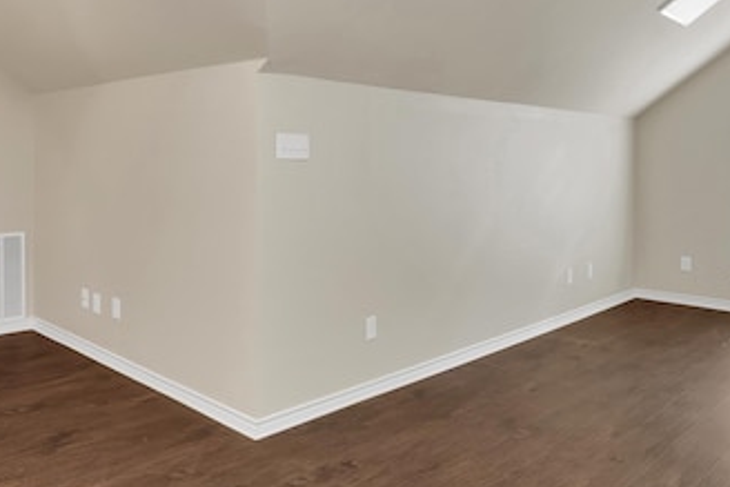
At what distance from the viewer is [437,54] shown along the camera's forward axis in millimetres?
3797

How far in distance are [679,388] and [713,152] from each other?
10.7 ft

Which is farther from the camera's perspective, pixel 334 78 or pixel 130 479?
pixel 334 78

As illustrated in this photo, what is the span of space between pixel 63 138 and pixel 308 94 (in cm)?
238

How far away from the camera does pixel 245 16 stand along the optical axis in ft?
9.18

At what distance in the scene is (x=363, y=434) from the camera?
344 centimetres

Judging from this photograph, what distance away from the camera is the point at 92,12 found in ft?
11.0

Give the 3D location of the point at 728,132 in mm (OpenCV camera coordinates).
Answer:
(3440, -1132, 6724)

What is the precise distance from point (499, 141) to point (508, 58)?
75 cm

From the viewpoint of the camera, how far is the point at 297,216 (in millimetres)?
3354

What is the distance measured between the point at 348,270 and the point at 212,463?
129 cm

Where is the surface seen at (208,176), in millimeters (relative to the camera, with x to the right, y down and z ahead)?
(-882, -375, 3384)

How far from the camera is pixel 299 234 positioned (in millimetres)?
3379

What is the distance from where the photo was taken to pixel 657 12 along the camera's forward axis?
488 centimetres

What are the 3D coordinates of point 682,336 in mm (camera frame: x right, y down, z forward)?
(2502, 710, 5786)

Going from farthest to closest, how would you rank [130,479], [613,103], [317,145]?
1. [613,103]
2. [317,145]
3. [130,479]

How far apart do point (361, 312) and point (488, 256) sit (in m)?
1.41

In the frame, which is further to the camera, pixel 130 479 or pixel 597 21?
pixel 597 21

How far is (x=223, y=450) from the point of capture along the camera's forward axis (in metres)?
3.13

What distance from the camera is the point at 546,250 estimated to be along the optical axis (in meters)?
5.60

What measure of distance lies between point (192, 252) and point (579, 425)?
7.62ft

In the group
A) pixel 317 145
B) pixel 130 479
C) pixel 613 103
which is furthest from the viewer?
pixel 613 103

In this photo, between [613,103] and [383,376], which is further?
[613,103]
